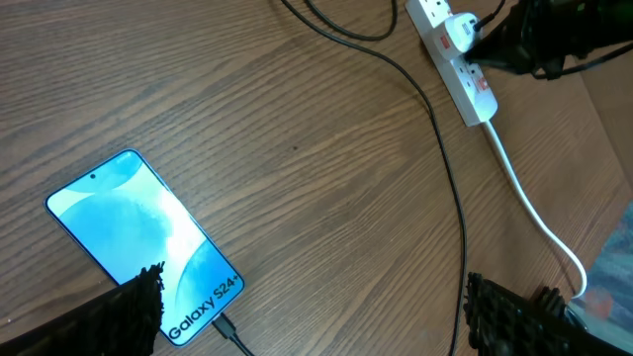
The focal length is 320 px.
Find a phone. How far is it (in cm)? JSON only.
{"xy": [117, 209], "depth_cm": 25.4}
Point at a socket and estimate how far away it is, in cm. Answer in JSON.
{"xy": [469, 98], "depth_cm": 45.1}
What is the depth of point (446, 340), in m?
0.400
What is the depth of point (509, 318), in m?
0.076
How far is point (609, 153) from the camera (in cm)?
68.0
